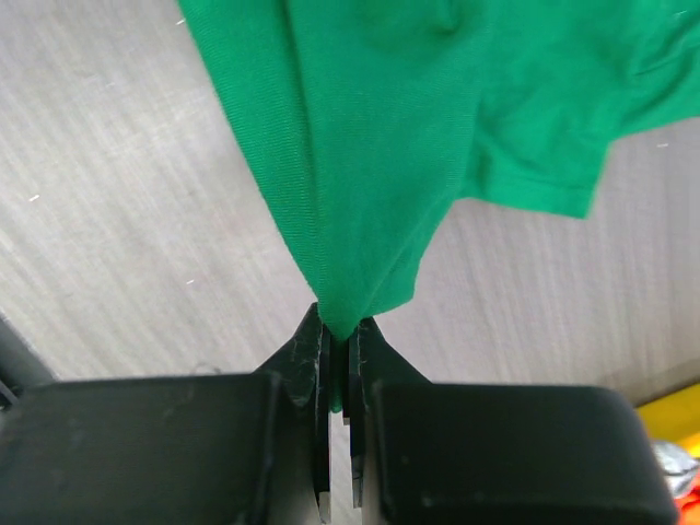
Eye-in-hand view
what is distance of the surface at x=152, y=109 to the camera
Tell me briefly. Somewhere near 22.6 centimetres.
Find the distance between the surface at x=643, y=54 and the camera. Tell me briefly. I'd say 25.3 centimetres.
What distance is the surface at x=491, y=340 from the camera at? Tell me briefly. It's about 33.0 centimetres away.
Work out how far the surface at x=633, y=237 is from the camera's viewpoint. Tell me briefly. Depth: 31.8 centimetres.
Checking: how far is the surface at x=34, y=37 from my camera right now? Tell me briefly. Approximately 20.5 centimetres.
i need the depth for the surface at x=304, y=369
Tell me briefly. Roughly 8.7 centimetres.
